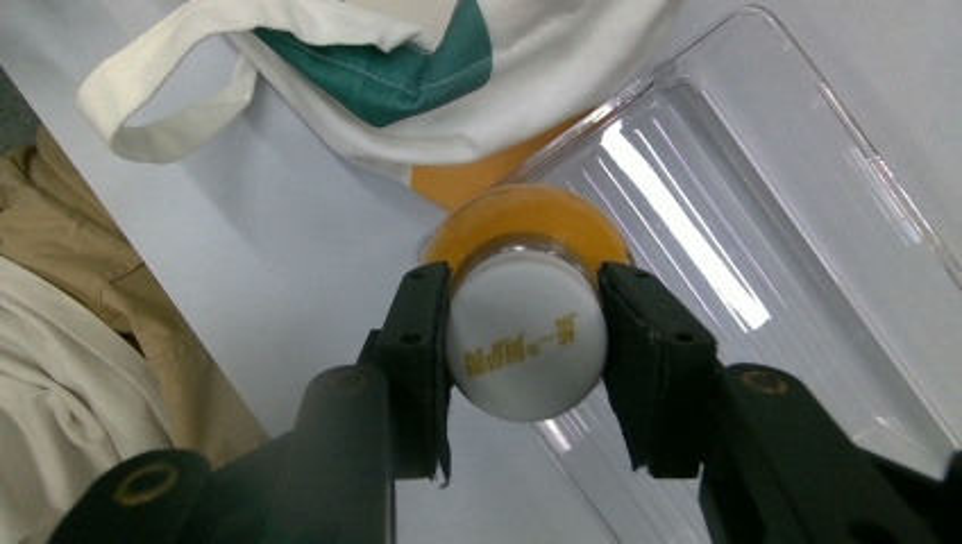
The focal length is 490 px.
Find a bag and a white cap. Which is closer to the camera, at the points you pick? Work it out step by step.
Bag: pixel (409, 100), depth ≈ 17.6 cm
White cap: pixel (525, 320), depth ≈ 8.6 cm
Comparison: 8.6 < 17.6
Closer to the camera: white cap
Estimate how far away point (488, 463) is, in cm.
27.8
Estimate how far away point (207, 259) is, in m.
0.285
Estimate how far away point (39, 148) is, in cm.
39.3
